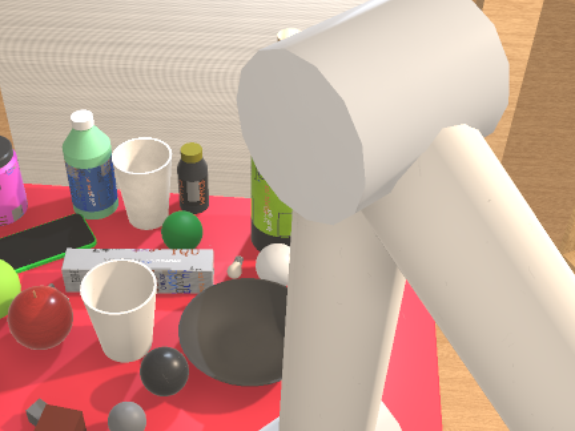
* **depth order the ball at (164, 371) vs the box at (165, 264) - farther:** The box
* **depth order the spot at (273, 322) vs the spot at (308, 158) - farther:** The spot at (273, 322)
* **depth order the spot at (73, 287) vs the spot at (545, 196) - farther:** The spot at (545, 196)
* **the cup at (120, 295)–the bottle at (193, 180) distance:** 22.2 cm
* **lens-to-cup at (120, 295) distance:** 100.6 cm
* **the box at (165, 264) to the ball at (164, 371) straight line:** 17.9 cm
* **the bottle at (193, 180) range from camera:** 115.5 cm
* **the spot at (198, 258) depth estimate:** 106.8 cm
